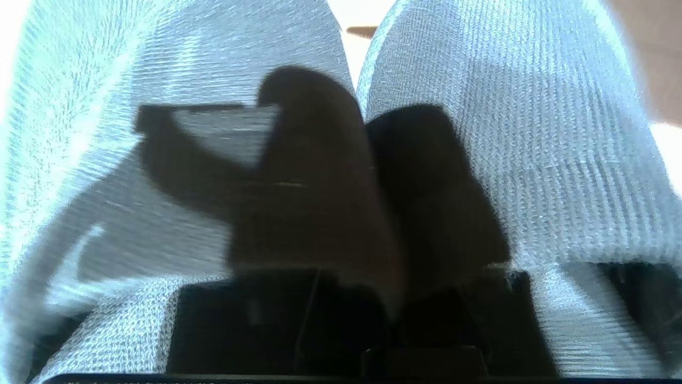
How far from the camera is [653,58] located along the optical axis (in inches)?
15.46

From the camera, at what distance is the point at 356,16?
0.379 meters
